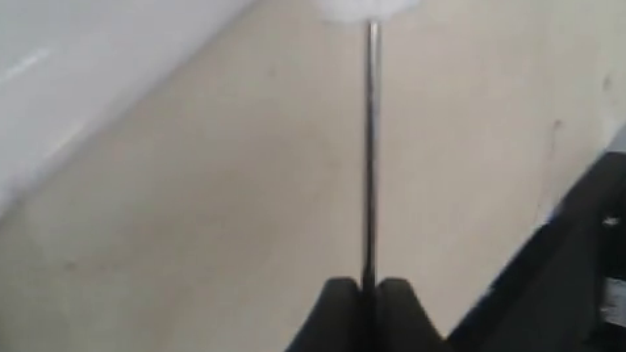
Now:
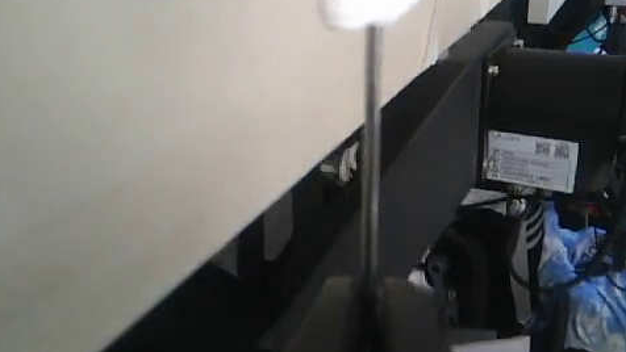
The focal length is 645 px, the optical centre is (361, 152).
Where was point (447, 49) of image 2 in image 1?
[562, 201]
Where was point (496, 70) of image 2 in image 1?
[613, 221]
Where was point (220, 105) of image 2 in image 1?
out of view
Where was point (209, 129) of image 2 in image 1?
out of view
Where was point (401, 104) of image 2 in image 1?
[511, 263]
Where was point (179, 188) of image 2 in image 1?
out of view
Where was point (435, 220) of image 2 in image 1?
out of view
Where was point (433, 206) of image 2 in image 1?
out of view
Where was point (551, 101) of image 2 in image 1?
out of view
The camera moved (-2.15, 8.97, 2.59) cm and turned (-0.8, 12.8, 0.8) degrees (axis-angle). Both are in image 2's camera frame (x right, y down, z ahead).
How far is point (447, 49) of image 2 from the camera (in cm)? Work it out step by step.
Same point in image 1: (562, 201)
Lens distortion: small
With the camera's turn undone = (562, 201) rotated by (0.8, -12.8, -0.8) degrees = (412, 188)
Disparity in y = 188 - 49 = 139 px
Pixels from centre = 188 - 152 = 36 px
Depth = (focal length * move down - pixels from centre * move ahead) / disparity = (645 * 8.97 - 36 * 2.59) / 139 = (5785.65 - 93.24) / 139 = 5692.41 / 139 = 41.0 cm
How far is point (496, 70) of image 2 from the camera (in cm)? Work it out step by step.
Same point in image 1: (613, 221)
Lens distortion: small
With the camera's turn undone = (613, 221) rotated by (0.8, -12.8, -0.8) degrees = (458, 206)
Disparity in y = 206 - 70 = 136 px
Pixels from centre = 206 - 152 = 54 px
Depth = (focal length * move down - pixels from centre * move ahead) / disparity = (645 * 8.97 - 54 * 2.59) / 136 = (5785.65 - 139.86) / 136 = 5645.79 / 136 = 41.5 cm
